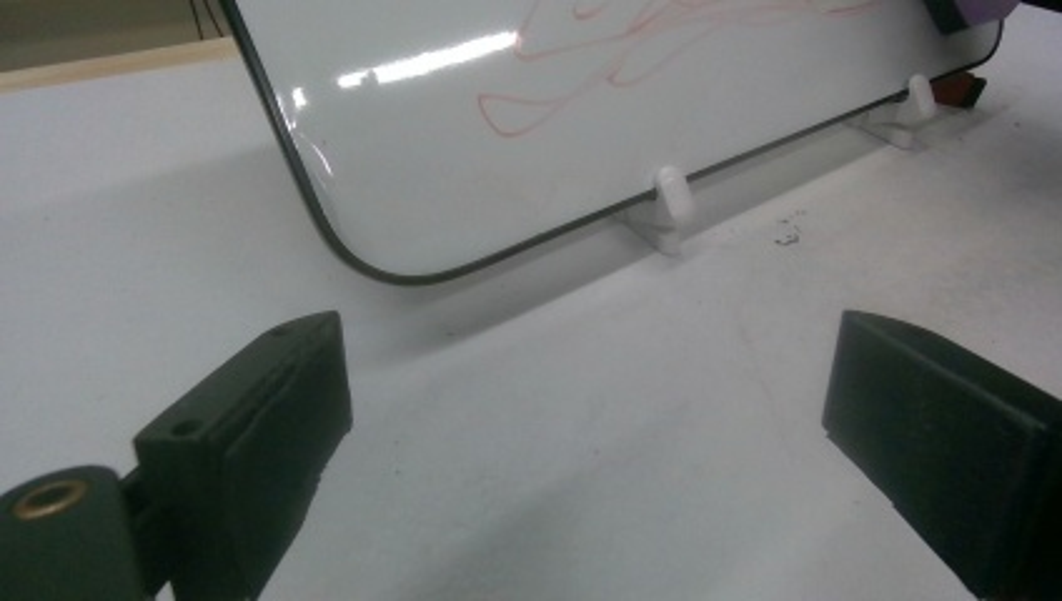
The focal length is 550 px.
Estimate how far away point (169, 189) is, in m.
0.243
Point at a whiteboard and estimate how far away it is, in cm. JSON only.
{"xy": [484, 118], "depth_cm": 17.9}
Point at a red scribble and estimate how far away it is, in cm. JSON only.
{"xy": [680, 31], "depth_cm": 21.2}
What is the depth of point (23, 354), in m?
0.180
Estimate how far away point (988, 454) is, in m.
0.065
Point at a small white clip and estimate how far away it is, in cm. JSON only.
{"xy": [657, 219], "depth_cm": 21.4}
